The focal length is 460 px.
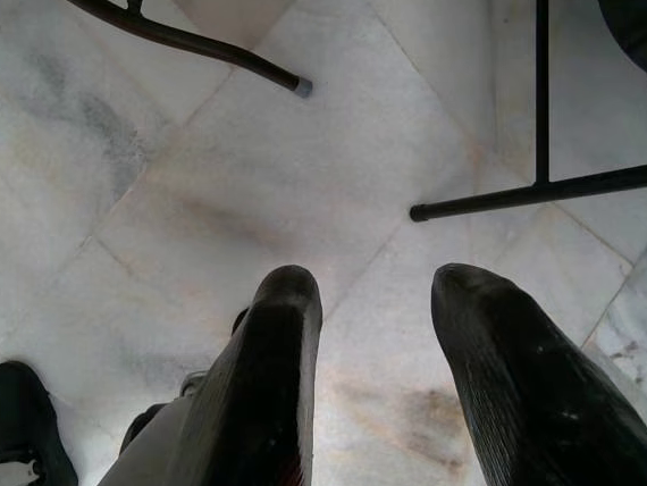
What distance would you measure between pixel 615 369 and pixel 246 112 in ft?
2.173

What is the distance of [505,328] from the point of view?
0.225 feet

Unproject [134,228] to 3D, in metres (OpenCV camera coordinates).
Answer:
(-0.259, -0.019, 0.626)

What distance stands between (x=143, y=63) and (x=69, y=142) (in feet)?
0.496

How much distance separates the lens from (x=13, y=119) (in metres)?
0.631

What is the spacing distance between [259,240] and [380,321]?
8.02 inches

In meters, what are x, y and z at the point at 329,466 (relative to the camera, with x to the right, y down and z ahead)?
(0.008, 0.303, 0.614)

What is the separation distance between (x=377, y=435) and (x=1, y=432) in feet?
1.567

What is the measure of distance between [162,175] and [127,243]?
105 mm

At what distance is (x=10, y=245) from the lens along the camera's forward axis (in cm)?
61.5

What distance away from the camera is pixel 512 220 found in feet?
2.188

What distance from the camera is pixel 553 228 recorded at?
0.677 metres

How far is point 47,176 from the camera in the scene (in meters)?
0.627

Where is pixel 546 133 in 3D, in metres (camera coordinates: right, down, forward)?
(0.264, -0.130, 0.537)

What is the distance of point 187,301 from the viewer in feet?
2.035

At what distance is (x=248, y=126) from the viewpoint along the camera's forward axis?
2.128 feet

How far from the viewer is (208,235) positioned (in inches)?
24.84

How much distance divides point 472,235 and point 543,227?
11.3cm
